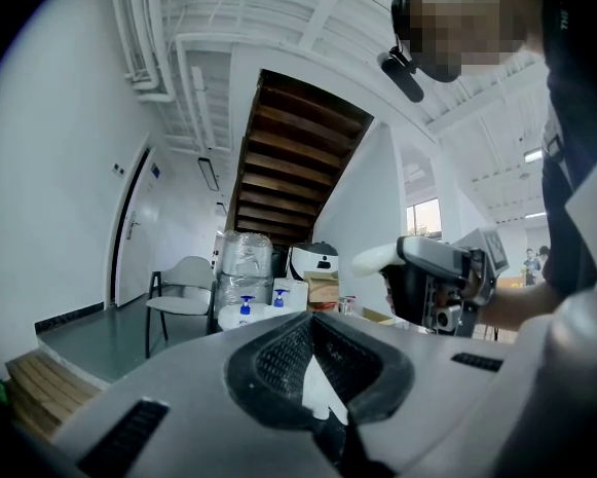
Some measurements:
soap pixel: (378, 260)
